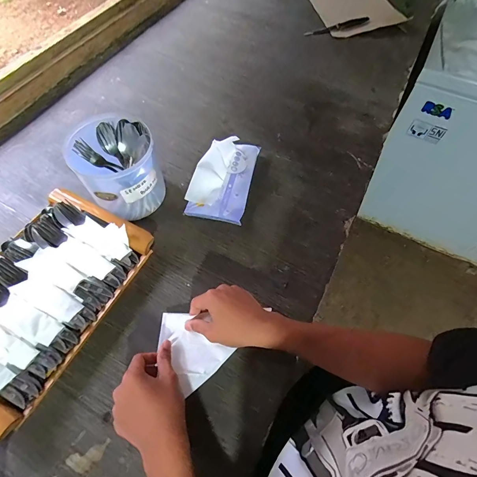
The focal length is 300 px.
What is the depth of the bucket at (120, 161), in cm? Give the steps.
Endpoints: (88, 120), (156, 210)
Actual size ≈ 20.5 cm
Apparent size = sqrt((156 - 88)^2 + (210 - 120)^2) = 113 px
Depth = focal length * actual size / apparent size = 300 * 20.5 / 113 = 54.4 cm
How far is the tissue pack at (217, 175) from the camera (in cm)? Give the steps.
Endpoints: (234, 135), (211, 220)
Actual size ≈ 17.3 cm
Apparent size = sqrt((234 - 211)^2 + (220 - 135)^2) = 88 px
Depth = focal length * actual size / apparent size = 300 * 17.3 / 88 = 59.0 cm
